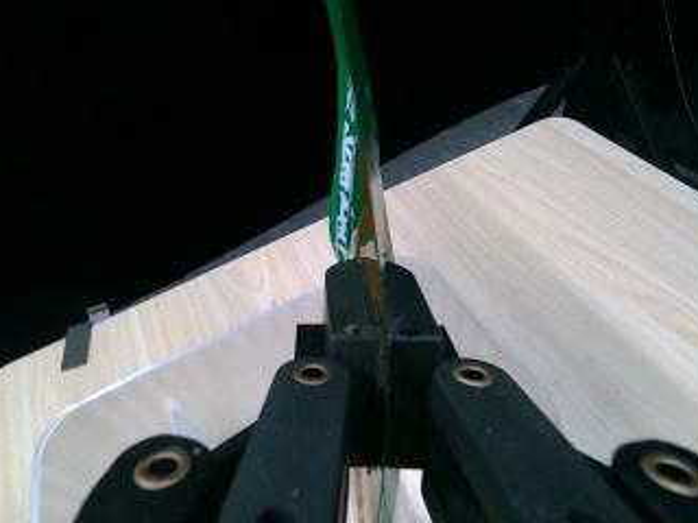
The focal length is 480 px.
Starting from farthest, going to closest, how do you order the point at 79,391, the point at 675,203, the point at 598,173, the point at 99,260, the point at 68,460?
the point at 99,260 → the point at 598,173 → the point at 675,203 → the point at 79,391 → the point at 68,460

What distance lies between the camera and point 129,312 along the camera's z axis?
16.13 inches

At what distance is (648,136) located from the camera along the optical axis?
3.875ft

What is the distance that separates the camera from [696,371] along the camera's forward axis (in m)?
0.307

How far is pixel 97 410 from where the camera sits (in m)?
0.253

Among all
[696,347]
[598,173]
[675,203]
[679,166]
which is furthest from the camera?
[679,166]

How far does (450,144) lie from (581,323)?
1.102 metres

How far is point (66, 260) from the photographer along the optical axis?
0.898m

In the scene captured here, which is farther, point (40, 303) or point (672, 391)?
point (40, 303)

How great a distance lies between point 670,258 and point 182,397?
0.359 m

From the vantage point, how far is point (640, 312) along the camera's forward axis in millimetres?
339

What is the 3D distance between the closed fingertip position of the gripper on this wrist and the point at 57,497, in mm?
226

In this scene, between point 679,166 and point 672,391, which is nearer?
point 672,391

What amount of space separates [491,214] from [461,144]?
0.996 meters

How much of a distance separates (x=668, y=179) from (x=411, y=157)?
98.1 cm

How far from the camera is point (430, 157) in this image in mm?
1348

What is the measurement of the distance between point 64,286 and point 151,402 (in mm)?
813

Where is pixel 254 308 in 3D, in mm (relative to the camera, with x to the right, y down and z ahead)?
(-80, 39, 391)

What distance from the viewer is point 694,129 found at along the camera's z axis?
1.148 m

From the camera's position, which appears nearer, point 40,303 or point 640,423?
point 640,423

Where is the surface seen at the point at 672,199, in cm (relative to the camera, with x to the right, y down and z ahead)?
(26.3, -5.1, 40.3)

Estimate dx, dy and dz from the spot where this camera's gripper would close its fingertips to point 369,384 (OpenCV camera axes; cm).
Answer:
(0.2, 1.3, -3.6)

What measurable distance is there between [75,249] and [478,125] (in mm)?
1109

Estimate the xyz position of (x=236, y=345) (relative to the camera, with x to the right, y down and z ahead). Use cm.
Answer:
(-6.6, 4.9, 27.3)

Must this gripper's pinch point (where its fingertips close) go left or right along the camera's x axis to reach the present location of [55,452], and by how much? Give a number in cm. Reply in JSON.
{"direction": "left", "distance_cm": 15.7}

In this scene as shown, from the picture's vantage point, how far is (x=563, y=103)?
1294mm

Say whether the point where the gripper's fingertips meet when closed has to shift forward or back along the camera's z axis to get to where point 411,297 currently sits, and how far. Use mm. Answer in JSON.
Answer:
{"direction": "back", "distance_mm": 22}
